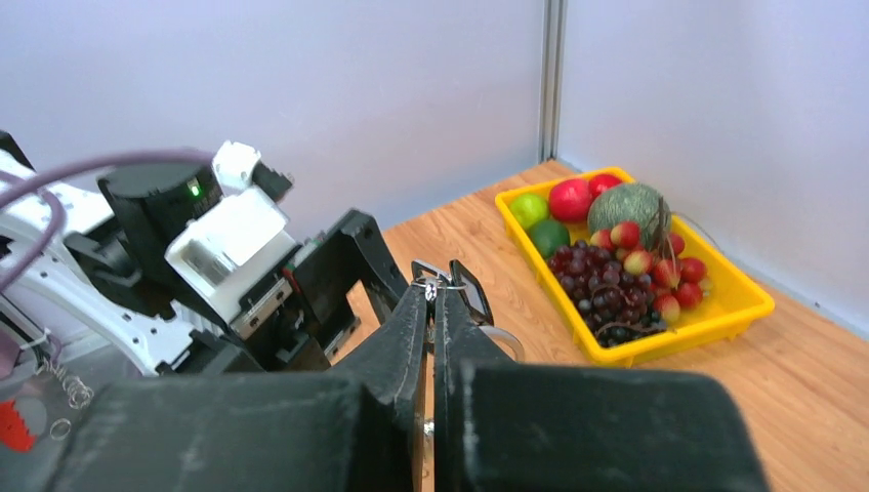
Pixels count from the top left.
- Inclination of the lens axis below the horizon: 40°
